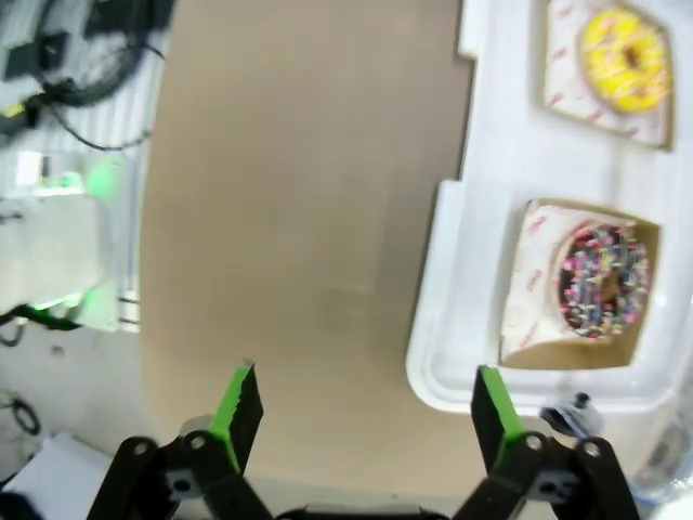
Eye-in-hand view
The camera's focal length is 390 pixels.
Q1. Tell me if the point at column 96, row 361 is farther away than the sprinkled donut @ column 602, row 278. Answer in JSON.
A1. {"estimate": true}

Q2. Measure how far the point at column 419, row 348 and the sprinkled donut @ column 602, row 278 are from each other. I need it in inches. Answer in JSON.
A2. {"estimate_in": 6.2}

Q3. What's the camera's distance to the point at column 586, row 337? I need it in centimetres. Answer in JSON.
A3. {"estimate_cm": 29.7}

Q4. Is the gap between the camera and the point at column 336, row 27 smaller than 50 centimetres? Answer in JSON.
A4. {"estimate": true}

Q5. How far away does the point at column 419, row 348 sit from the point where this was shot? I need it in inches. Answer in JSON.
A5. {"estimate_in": 11.5}

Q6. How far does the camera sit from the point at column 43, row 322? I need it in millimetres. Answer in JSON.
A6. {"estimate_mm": 416}

